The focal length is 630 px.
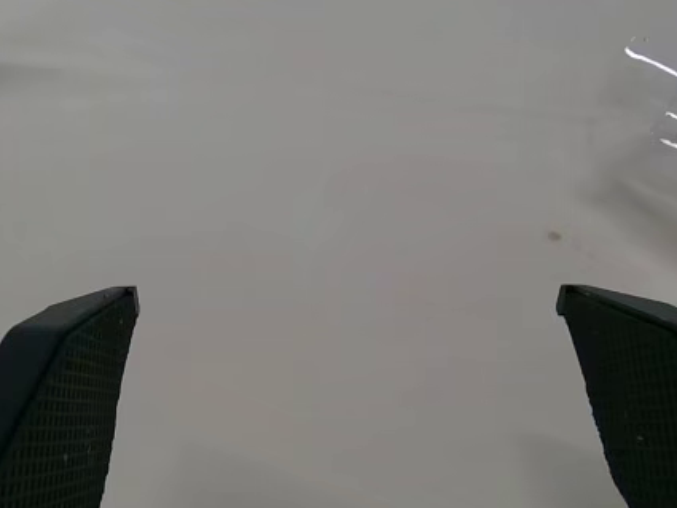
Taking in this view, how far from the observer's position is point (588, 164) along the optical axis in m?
0.25

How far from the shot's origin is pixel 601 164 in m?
0.25

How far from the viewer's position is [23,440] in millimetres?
60

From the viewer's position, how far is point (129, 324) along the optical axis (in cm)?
9.7

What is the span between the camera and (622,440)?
8.8cm

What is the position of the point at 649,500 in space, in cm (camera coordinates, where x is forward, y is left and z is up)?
(8.1, -3.8, -3.1)

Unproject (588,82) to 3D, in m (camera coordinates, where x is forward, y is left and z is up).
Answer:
(0.304, -0.117, 0.081)

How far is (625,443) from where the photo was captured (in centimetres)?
8.7

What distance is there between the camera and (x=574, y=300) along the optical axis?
0.335ft

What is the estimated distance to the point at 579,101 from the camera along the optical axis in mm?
291

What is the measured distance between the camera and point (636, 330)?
0.280 ft

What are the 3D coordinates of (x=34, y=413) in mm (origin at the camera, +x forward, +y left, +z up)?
(62, 31, -16)
